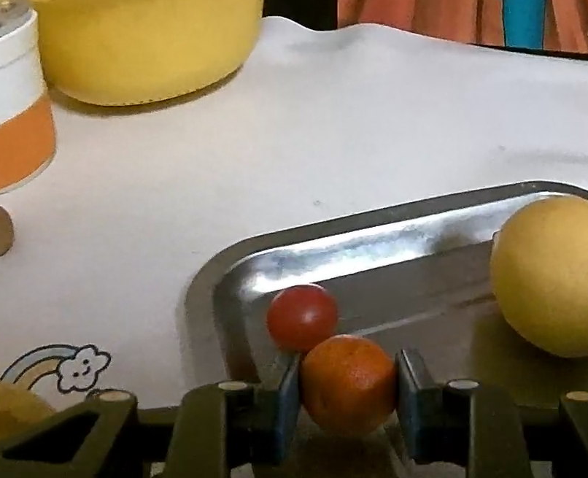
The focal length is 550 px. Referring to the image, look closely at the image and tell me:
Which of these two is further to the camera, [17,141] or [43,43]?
[43,43]

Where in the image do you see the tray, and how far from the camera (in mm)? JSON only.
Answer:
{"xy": [416, 229], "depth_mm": 233}

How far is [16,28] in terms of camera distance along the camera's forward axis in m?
0.253

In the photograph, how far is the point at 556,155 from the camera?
30.0 centimetres

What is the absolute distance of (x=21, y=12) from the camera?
259 millimetres

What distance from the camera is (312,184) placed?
11.28 inches

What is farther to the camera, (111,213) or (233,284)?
(111,213)

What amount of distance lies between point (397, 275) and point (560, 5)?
0.659m

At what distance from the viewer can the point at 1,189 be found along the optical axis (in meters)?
0.290

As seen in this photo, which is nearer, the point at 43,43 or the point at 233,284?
the point at 233,284

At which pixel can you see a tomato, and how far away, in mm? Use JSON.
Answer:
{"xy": [303, 317], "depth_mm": 185}

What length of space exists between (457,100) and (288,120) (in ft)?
0.401

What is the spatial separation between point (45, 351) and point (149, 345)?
0.045m

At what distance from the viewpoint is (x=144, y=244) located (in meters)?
0.252

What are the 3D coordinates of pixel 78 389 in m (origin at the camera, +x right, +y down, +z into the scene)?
(-0.081, 0.055, 0.185)

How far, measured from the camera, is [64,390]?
0.184 meters

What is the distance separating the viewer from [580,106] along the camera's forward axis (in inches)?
14.11

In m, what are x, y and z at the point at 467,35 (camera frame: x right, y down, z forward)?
(0.245, -0.293, 0.709)

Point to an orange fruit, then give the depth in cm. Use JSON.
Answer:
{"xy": [349, 393], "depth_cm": 13.5}

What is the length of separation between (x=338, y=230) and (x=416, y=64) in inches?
9.79
